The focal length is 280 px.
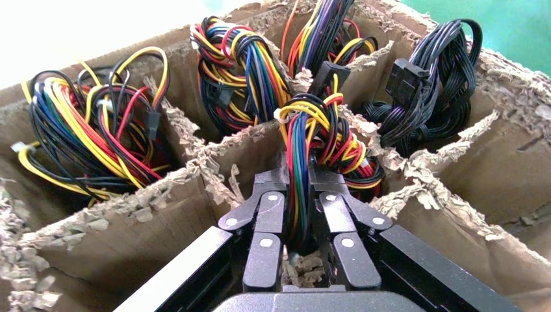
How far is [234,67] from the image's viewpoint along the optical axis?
201 mm

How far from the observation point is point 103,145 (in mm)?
147

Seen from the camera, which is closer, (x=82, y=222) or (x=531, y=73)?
(x=82, y=222)

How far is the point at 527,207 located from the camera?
20.9 cm

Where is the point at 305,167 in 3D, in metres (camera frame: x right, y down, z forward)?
(0.013, 0.004, 0.130)

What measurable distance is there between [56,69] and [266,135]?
0.128 m

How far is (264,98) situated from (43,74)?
114 millimetres

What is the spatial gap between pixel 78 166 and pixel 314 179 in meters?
0.123

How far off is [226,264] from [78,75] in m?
0.155

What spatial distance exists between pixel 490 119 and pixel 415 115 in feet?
0.252

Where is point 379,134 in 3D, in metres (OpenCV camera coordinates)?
(0.063, -0.015, 0.177)

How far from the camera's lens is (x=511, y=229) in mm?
220

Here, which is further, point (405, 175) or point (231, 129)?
point (231, 129)

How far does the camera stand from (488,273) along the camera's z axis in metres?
0.146

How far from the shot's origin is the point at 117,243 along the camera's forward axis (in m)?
0.153

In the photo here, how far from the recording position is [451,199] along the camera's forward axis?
153 millimetres

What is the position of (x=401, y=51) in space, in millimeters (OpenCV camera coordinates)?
(100, -87, 227)

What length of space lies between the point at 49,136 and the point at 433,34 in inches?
8.26

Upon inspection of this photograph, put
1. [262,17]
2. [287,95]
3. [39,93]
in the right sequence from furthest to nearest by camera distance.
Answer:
[262,17]
[287,95]
[39,93]

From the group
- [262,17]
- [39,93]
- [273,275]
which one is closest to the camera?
[273,275]

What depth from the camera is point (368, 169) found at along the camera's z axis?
160 millimetres

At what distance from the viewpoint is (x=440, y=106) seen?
205 millimetres

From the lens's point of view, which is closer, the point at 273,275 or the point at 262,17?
the point at 273,275
